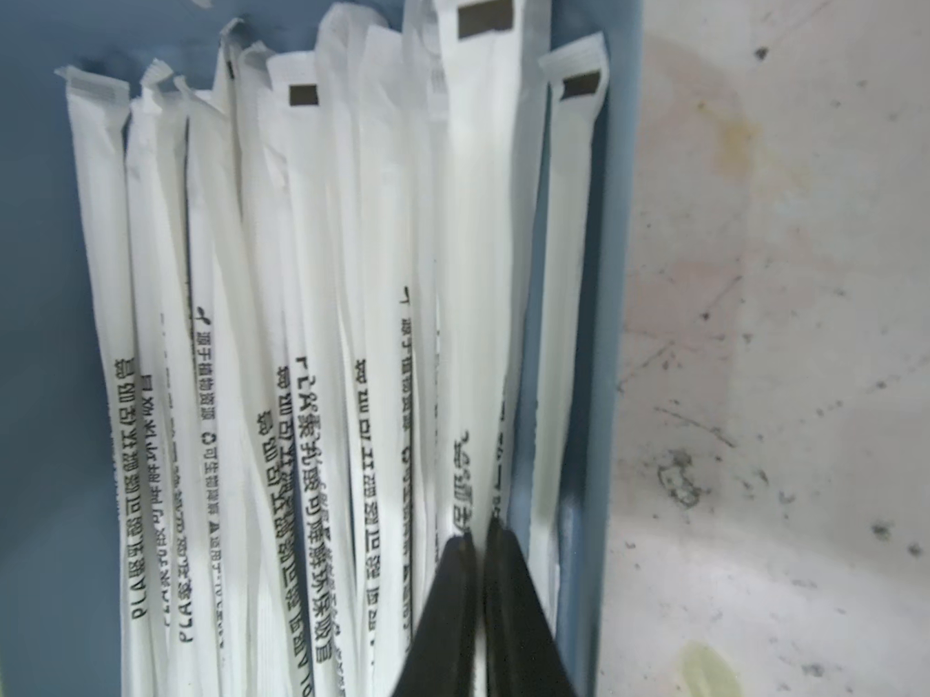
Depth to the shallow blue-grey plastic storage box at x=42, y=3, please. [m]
around 0.124 meters
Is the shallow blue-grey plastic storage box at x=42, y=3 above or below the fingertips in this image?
above
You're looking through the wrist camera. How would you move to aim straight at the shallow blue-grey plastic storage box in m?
left: 0.117 meters, up: 0.098 meters
